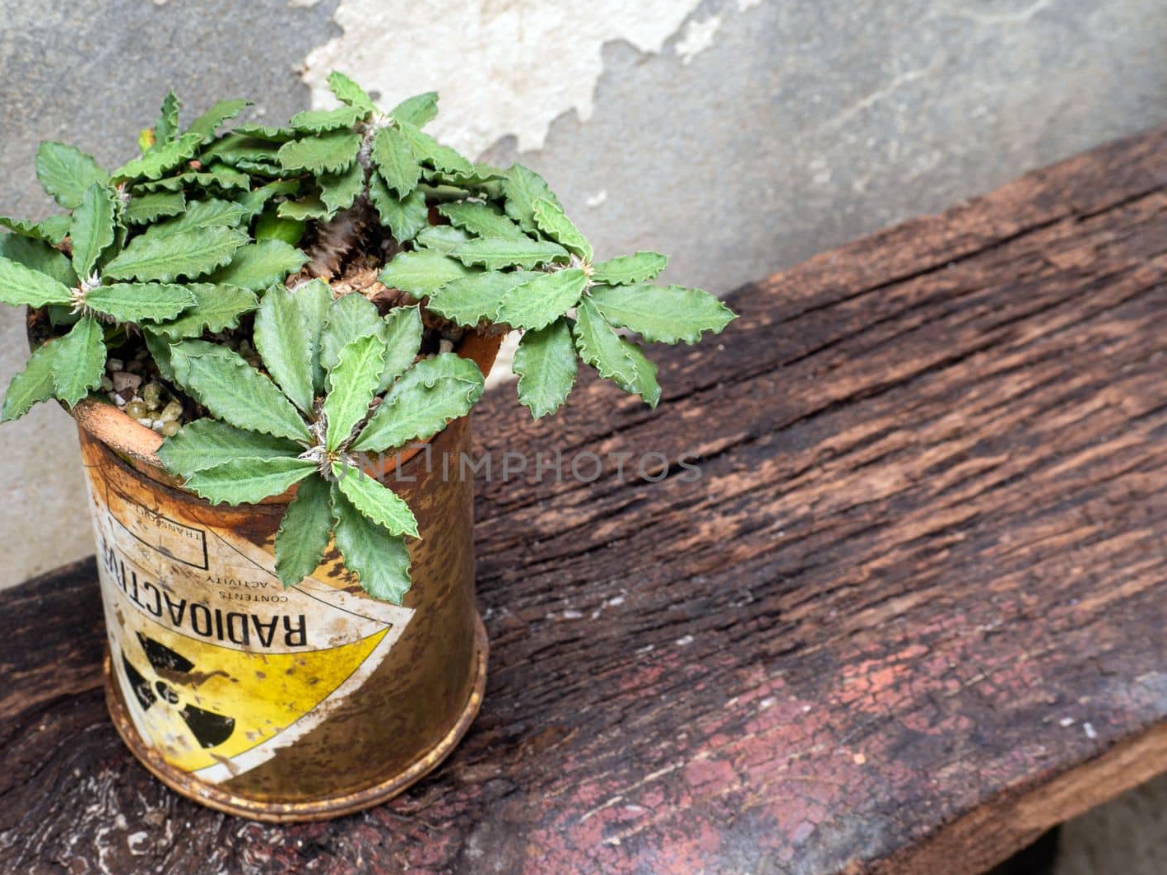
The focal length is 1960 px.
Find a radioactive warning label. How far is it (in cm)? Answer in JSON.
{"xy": [223, 638], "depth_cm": 49.7}
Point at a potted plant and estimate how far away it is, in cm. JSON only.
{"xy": [302, 426], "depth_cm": 45.8}
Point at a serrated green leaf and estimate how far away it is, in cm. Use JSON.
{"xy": [662, 311], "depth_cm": 48.0}
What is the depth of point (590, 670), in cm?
59.1
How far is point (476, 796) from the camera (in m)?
0.56
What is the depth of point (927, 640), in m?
0.60
